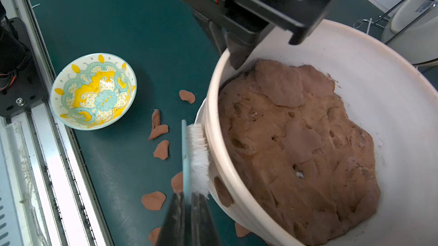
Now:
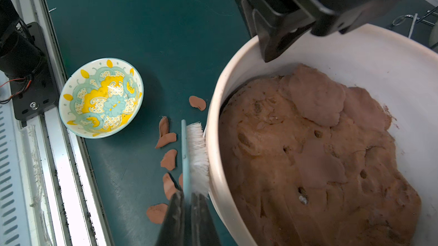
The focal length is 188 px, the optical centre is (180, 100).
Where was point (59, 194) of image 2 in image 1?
[50, 189]
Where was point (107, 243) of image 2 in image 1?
[103, 234]
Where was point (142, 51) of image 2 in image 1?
[131, 48]
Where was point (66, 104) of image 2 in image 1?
[57, 98]
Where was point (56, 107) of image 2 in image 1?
[44, 103]
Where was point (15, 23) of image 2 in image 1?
[0, 16]
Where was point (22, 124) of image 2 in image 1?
[7, 121]
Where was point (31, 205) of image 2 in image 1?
[21, 201]
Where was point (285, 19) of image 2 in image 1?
moved
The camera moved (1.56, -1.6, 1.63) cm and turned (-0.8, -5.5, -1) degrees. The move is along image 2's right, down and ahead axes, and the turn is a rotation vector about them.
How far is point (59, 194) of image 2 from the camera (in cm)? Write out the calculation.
In image 1: (50, 189)
Lens distortion: small, but non-square pixels can throw off triangulation
Depth by eye ~ 29.0 cm
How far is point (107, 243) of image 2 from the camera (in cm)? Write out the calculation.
In image 1: (103, 234)
Lens distortion: small, but non-square pixels can throw off triangulation
Depth by eye ~ 25.8 cm
